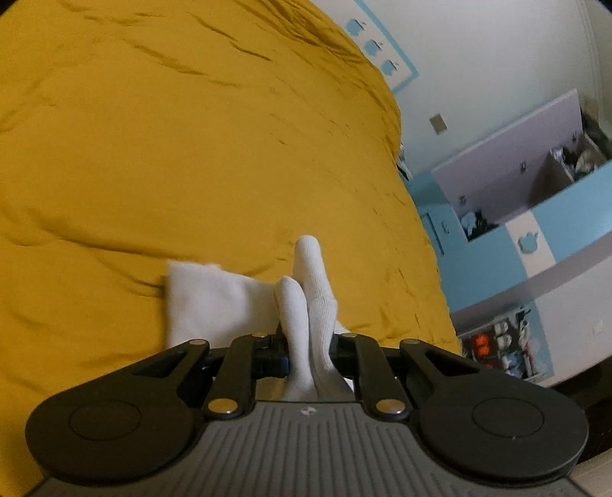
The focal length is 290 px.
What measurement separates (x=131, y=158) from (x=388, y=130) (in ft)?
4.46

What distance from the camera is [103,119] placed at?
0.661 ft

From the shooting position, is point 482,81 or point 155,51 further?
point 482,81

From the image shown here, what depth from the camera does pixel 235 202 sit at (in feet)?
1.00

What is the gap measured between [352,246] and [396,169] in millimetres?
848

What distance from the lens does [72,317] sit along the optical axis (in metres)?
0.13

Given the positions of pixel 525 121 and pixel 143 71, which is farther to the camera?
pixel 525 121

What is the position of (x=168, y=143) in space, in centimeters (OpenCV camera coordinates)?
(-15.1, -11.8, 26.2)

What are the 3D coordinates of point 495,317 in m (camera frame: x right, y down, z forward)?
(1.294, 0.442, 1.680)

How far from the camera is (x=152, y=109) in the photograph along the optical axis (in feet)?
0.85

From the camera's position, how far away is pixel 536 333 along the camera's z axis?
1.47 m

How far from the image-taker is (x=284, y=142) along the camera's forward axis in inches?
18.38

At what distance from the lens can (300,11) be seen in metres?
0.93

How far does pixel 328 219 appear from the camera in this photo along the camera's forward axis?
1.494 feet

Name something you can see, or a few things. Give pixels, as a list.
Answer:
- small white knit cotton garment (213, 301)

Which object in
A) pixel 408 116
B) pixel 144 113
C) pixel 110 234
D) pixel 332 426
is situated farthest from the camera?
pixel 408 116

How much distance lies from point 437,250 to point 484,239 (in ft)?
1.11

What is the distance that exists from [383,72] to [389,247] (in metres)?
1.43
